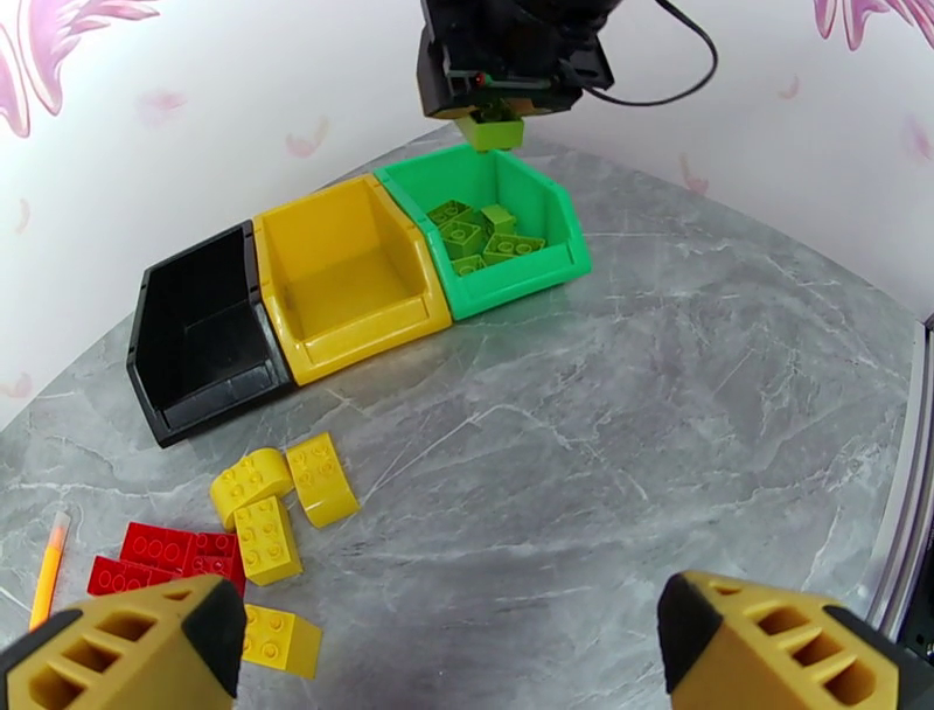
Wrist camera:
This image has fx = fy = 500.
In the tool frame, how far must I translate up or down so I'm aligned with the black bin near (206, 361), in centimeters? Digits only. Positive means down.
10
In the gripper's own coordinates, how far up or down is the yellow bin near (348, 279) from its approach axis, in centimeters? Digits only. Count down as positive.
5
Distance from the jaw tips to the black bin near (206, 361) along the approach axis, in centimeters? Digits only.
30
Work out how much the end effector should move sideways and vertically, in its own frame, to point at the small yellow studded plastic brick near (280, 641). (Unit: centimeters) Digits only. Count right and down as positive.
[-9, 13]
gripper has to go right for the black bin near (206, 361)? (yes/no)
no
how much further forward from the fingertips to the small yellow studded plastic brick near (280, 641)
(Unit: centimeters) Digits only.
6
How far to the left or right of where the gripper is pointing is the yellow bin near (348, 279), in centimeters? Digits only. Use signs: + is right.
-10
